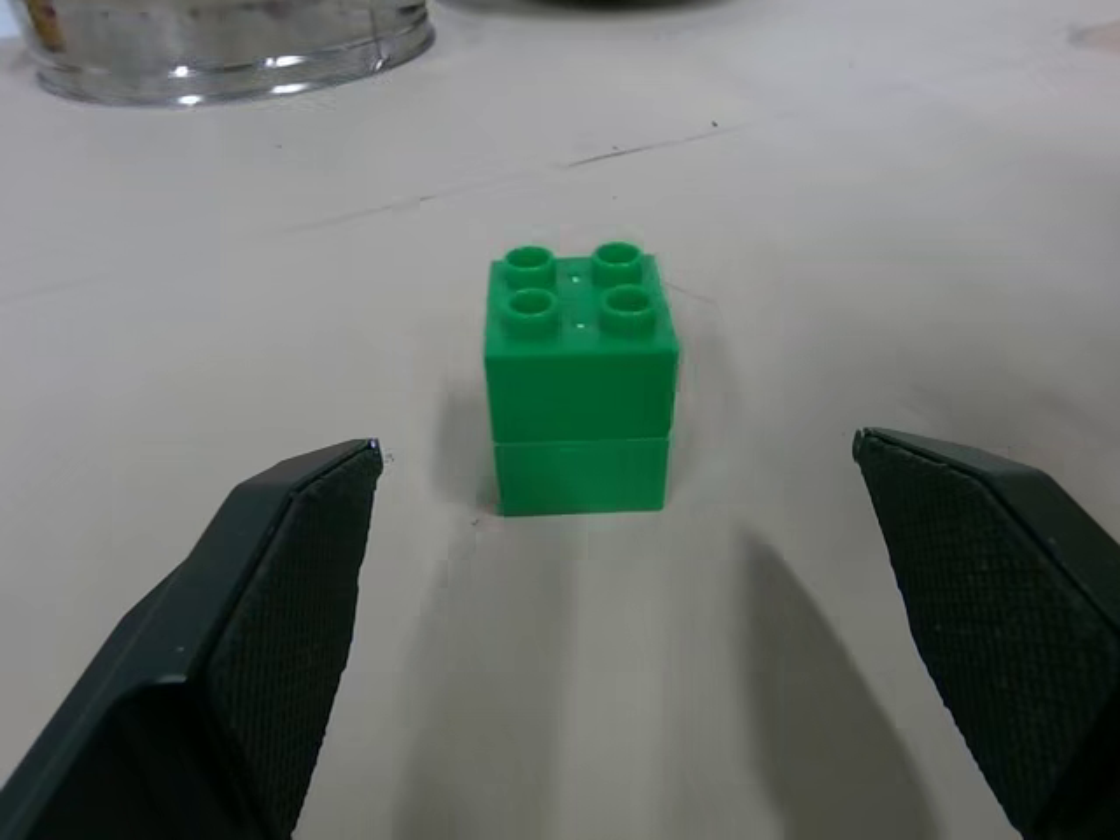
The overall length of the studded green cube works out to five centimetres.
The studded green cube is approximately three centimetres in width.
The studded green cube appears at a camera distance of eleven centimetres.
